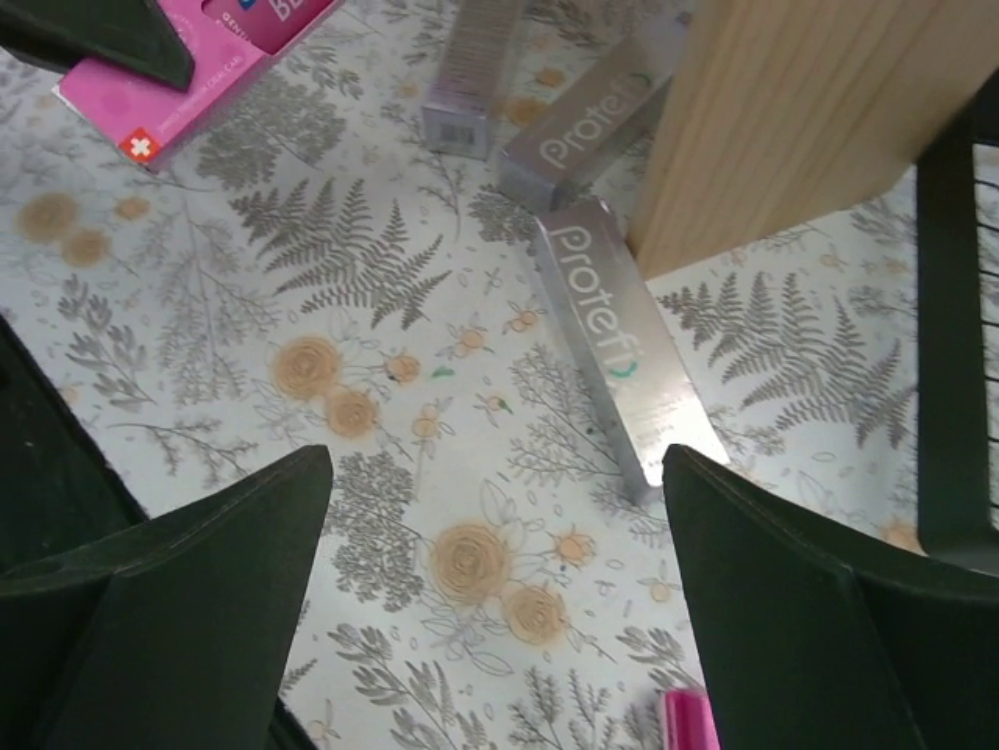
<question>How far must the end effector move forward until its tips are level with the silver toothpaste box near (647, 405), in millimeters? Leave out the unit.</question>
<answer>108</answer>
<question>By how much, and which way, is the pink Curaprox toothpaste box near (234, 38) off to the side of the gripper, in millimeters? Leave out the unit. Use signs: + is right.</question>
<answer>-96</answer>
<question>Is the tool tip left of the silver toothpaste box near (647, 405)?</question>
<answer>Yes</answer>
